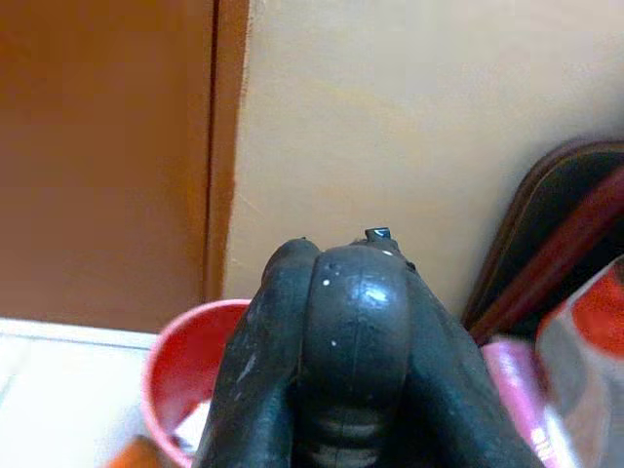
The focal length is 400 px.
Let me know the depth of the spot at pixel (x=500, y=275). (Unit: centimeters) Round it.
65 cm.
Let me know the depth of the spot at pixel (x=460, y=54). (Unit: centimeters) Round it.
48 cm.
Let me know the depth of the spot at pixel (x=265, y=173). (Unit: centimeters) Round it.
59 cm.
